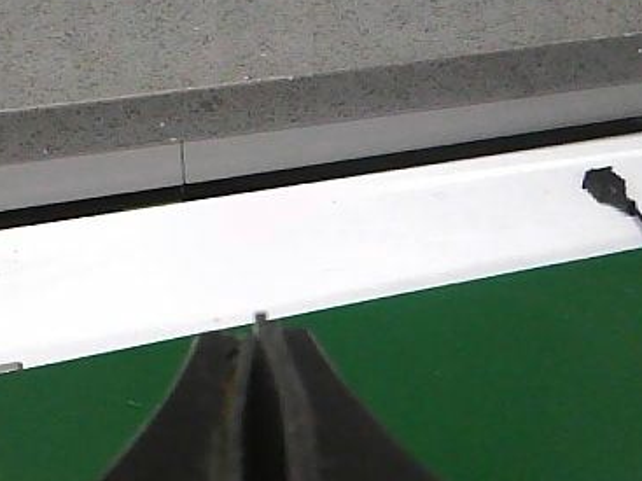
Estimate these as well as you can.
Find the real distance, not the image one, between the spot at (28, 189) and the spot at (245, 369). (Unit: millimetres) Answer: 515 mm
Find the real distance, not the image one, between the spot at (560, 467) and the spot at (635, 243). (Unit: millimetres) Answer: 253 mm
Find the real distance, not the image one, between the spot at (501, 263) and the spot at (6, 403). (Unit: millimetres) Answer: 325 mm
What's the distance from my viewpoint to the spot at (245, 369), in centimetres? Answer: 9.8 cm
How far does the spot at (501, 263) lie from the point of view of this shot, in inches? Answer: 22.7 in
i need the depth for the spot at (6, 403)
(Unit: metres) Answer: 0.394 m
